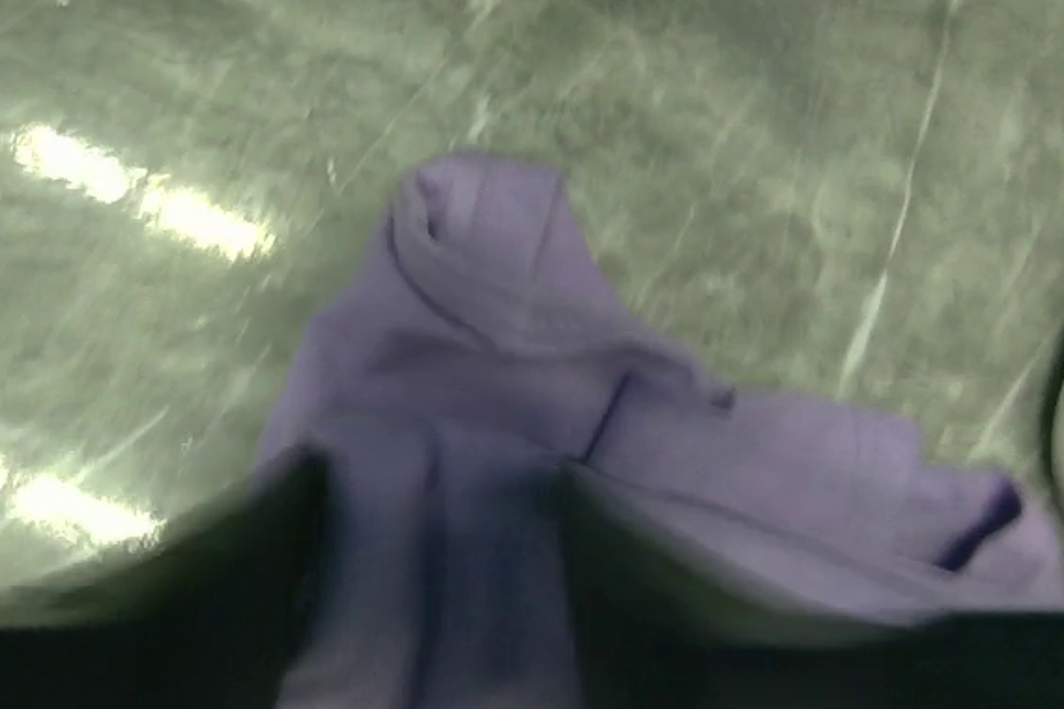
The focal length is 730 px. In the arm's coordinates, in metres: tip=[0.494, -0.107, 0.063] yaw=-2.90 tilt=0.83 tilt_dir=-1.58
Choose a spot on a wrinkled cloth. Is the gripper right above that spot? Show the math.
Wrinkled cloth: at (479, 367)
Where the gripper would land: (414, 450)
Gap right in the picture ≈ 0.017 m
Gap up in the picture ≈ 0.019 m
Picture right, in the arm's axes = (cos(yaw), sin(yaw)) = (cos(-2.90), sin(-2.90)) = (-0.971, -0.239)
Picture up, in the arm's axes = (-sin(yaw), cos(yaw)) = (0.239, -0.971)
Move = gap right * picture right + gap up * picture up = 0.017 * (-0.971, -0.239) + 0.019 * (0.239, -0.971) = (-0.012, -0.023) m
New position = tip + move = (0.494, -0.107) + (-0.012, -0.023) = (0.482, -0.130) m
Length of the move = sqrt((-0.012)^2 + (-0.023)^2) = 0.026 m
Lined up (within 0.02 m)? 0.026 >= 0.02, so no
